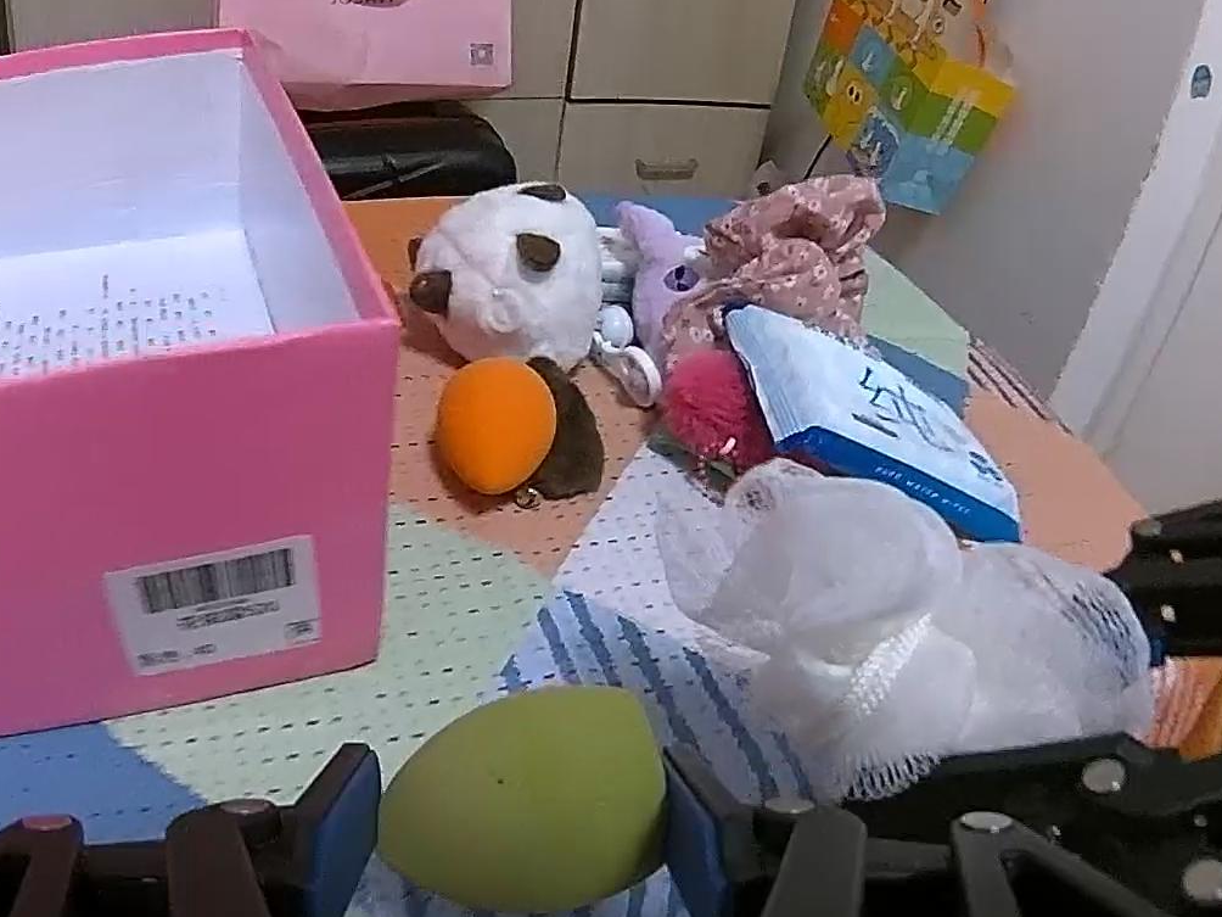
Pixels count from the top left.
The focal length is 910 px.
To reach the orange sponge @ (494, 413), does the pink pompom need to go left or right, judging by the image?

Left.

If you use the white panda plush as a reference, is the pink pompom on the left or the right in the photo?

Right.

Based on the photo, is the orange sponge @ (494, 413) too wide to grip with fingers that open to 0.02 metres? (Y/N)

Y.

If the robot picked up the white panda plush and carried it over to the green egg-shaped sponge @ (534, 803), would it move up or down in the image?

Down.

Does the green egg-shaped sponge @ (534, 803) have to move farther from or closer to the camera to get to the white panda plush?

Farther.

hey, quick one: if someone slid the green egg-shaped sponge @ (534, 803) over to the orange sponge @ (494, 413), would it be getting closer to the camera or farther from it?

Farther.

